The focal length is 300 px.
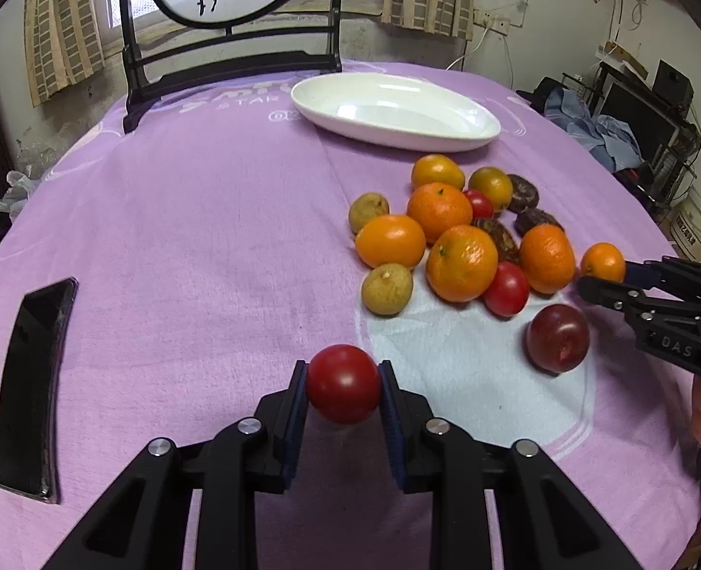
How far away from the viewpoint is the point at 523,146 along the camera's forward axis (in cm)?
32.6

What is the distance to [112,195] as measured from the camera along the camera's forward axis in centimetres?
21.1

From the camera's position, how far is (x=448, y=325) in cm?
15.9

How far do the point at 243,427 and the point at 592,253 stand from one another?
23.0 centimetres

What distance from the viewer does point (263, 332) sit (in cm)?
14.8

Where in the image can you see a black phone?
(31, 385)

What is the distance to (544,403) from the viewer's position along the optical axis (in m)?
0.13

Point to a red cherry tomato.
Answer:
[343,383]

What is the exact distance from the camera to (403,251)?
0.522ft

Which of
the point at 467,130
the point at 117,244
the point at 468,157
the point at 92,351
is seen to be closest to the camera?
the point at 92,351

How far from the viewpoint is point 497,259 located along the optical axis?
6.00 inches

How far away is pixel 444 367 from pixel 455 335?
2.1 cm

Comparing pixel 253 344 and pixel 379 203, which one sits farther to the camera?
pixel 379 203

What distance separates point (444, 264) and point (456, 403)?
7.1 centimetres

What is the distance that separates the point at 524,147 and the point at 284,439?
1.398 ft

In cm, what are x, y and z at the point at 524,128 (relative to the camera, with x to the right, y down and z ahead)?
(27.9, -25.2, 37.1)

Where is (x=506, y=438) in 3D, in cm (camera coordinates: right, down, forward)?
(7.9, 7.5, 11.9)

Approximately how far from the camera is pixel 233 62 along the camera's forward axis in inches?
14.44

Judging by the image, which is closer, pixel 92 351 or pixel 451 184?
pixel 92 351

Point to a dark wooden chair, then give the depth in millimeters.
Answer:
[230,64], 368 millimeters
